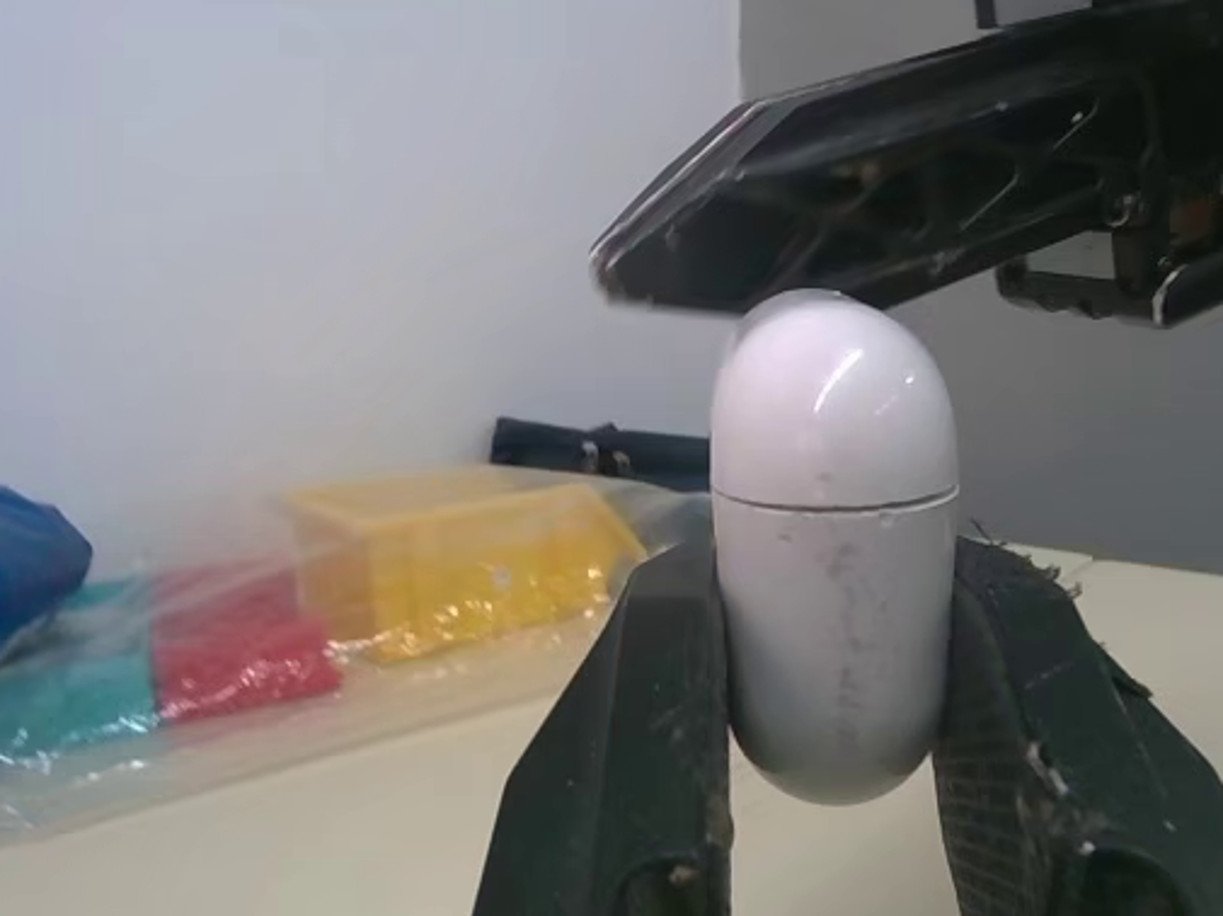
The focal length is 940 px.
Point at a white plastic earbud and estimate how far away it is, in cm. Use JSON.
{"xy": [831, 413], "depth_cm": 7.3}
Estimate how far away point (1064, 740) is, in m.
0.06
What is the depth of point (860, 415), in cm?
7.3
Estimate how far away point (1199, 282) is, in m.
0.14
